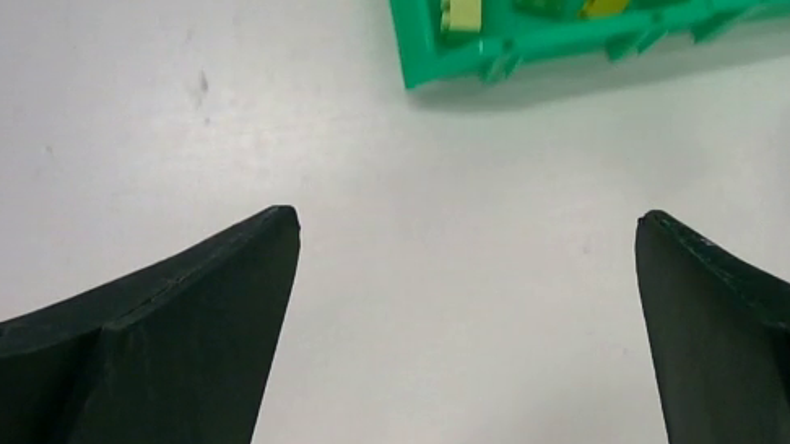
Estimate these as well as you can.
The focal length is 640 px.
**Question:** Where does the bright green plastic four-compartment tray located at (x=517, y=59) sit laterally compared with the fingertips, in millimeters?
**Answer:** The lateral move that lines the hand up with the bright green plastic four-compartment tray located at (x=517, y=59) is 22 millimeters to the right.

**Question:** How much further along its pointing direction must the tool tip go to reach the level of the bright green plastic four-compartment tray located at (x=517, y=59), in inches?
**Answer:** The approach-axis offset between the TCP and the bright green plastic four-compartment tray located at (x=517, y=59) is 7.3 inches.

